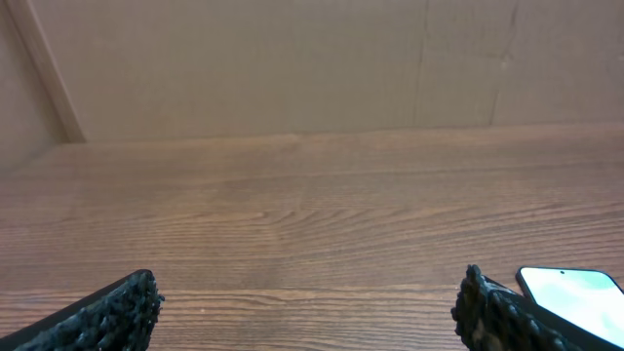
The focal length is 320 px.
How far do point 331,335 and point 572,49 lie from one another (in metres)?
0.620

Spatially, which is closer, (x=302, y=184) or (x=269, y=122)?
(x=302, y=184)

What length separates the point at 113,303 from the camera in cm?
7.5

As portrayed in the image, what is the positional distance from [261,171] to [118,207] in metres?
0.208

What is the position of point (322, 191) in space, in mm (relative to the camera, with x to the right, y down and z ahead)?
(13, 21, 441)

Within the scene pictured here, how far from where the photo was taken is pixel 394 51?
546 millimetres

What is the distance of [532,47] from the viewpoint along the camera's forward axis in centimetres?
53.7

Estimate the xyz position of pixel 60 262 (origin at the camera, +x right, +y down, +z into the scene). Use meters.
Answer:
(-0.284, 0.098, 0.353)

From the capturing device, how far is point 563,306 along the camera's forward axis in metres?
0.258

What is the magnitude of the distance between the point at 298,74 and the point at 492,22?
0.335 metres

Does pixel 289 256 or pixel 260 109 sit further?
pixel 260 109

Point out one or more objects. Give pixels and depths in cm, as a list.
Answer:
- cardboard wall (292, 59): 55.8 cm
- phone (575, 292): 26.7 cm

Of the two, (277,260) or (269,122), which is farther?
(269,122)

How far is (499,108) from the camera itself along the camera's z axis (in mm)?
590

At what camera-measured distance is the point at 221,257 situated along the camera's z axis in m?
0.342

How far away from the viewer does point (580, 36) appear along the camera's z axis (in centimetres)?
52.8

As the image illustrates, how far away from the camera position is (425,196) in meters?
0.416

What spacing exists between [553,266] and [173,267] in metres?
0.383
